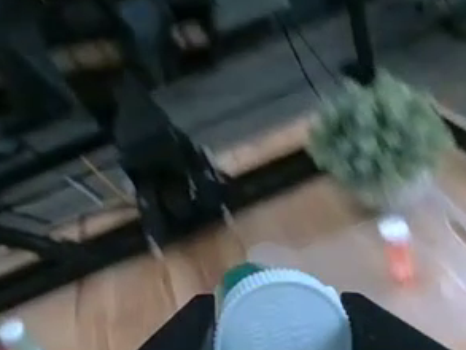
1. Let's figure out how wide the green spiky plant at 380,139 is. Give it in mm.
131 mm wide.
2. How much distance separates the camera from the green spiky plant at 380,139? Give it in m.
Somewhere near 0.534 m.
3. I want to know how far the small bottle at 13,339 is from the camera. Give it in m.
About 0.561 m.
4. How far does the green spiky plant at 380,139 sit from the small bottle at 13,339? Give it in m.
About 0.449 m, straight-line.
